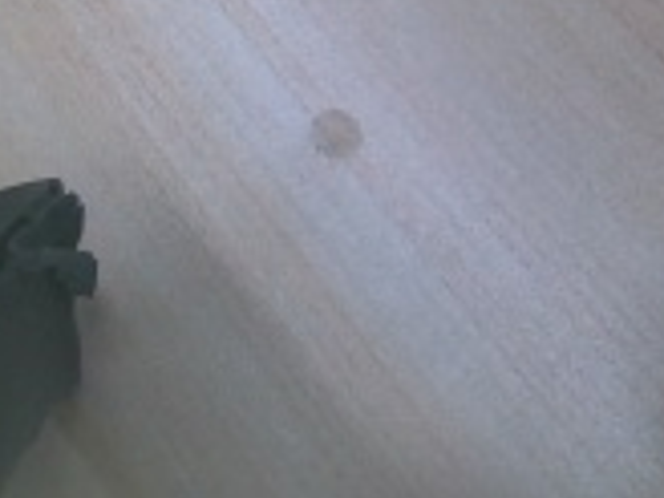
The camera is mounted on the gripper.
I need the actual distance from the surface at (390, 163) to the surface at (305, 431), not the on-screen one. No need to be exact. approximately 0.03 metres
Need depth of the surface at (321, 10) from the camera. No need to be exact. approximately 0.12 metres
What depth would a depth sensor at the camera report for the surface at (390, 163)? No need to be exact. approximately 0.11 metres
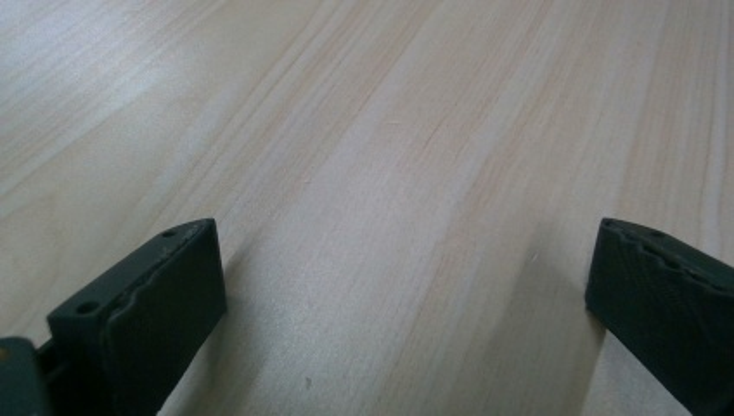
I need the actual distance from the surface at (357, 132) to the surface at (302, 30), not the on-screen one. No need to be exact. approximately 0.05 metres
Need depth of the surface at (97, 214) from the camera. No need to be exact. approximately 0.11 metres
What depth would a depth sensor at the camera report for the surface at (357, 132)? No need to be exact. approximately 0.12 metres
